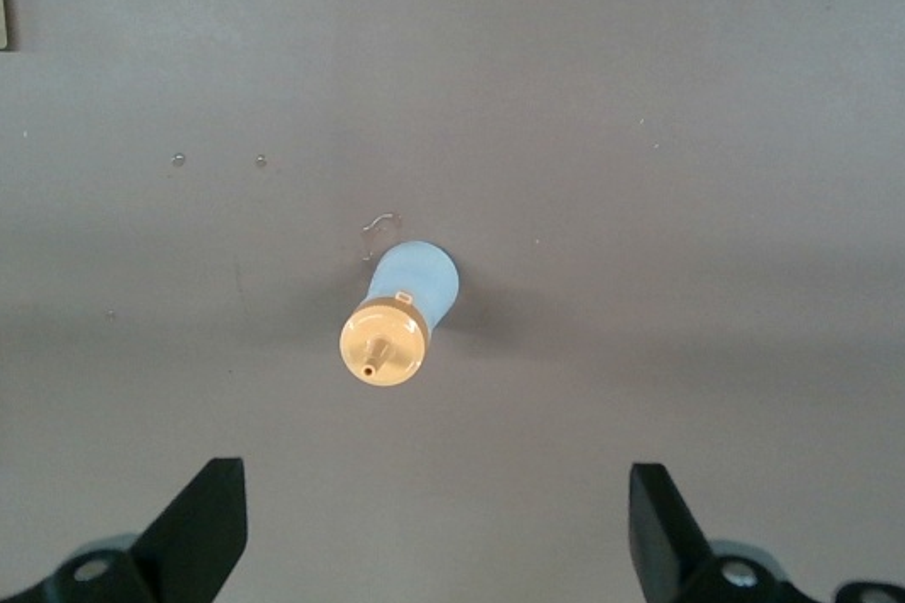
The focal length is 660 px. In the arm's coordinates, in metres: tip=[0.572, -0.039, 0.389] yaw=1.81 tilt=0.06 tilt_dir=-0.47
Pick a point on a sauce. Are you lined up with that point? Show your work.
Sauce: at (399, 311)
Going straight down, the gripper lands at: (488, 231)
Gap right in the picture ≈ -0.049 m
Gap up in the picture ≈ -0.025 m
Picture right, in the arm's axes = (cos(yaw), sin(yaw)) = (cos(1.81), sin(1.81)) = (-0.237, 0.972)
Picture up, in the arm's axes = (-sin(yaw), cos(yaw)) = (-0.972, -0.237)
Move = gap right × picture right + gap up × picture up = -0.049 × (-0.237, 0.972) + (-0.025) × (-0.972, -0.237) = (0.036, -0.042) m
Target = tip + move = (0.572, -0.039) + (0.036, -0.042) = (0.608, -0.081) m
Length of the move = √(0.036² + (-0.042)²) = 0.055 m
Lined up (within 0.02 m)? 0.055 ≥ 0.02, so no
